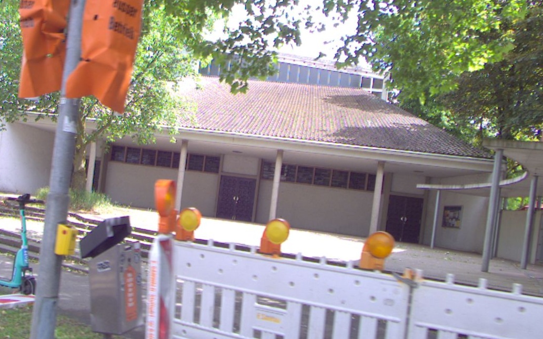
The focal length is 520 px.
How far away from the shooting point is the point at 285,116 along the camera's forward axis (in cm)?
3115

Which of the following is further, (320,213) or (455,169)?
(320,213)

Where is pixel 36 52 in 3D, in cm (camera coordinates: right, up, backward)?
(-161, 78, -347)

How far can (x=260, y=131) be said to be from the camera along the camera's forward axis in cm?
2613

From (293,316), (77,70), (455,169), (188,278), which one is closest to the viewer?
(77,70)

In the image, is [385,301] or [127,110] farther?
[385,301]

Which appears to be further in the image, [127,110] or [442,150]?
[442,150]

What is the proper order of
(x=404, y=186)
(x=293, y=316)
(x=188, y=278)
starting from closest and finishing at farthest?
(x=188, y=278)
(x=293, y=316)
(x=404, y=186)

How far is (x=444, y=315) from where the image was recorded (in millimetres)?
3937

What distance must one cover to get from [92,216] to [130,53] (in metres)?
12.5

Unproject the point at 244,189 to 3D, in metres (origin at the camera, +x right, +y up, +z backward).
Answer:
(-1.58, -1.13, -29.55)

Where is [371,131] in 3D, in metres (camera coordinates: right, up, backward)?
(5.28, 1.90, -28.95)

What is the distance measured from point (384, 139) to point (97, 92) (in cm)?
2461

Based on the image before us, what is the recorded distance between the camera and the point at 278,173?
24.9m

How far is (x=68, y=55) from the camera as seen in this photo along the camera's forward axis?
345 cm

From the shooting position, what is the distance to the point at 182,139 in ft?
82.7

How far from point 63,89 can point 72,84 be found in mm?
248

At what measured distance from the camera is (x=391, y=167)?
26856 millimetres

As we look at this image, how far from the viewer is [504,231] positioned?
74.1 feet

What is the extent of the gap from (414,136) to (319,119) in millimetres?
5729

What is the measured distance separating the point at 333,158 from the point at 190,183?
9.17m

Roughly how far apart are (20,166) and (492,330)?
27.3 meters

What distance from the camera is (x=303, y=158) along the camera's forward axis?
89.5 feet
